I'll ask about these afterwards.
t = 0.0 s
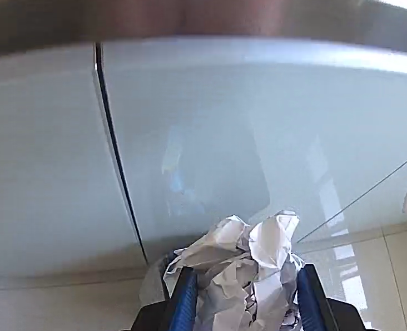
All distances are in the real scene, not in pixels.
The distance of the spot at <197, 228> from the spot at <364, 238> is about 65.9 centimetres.
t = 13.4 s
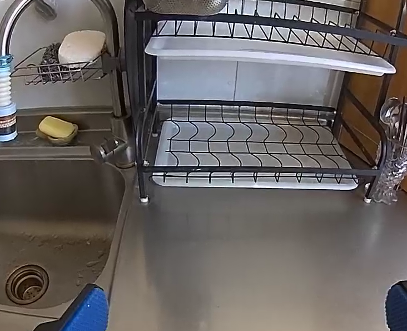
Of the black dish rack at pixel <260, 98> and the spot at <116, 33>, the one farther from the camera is the black dish rack at pixel <260, 98>.
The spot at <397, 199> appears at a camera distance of 59.4 centimetres.
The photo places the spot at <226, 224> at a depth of 53.4 centimetres.
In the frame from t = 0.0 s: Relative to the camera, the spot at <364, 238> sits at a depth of 95.4 centimetres.
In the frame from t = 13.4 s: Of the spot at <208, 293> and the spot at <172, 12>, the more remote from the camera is the spot at <208, 293>.
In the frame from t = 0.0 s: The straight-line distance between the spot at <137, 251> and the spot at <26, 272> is 30.7 centimetres.
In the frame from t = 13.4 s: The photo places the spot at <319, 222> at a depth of 53.8 centimetres.
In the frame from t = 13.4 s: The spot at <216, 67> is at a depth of 71.2 centimetres.
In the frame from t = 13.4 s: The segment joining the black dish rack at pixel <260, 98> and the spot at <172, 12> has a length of 41.9 centimetres.
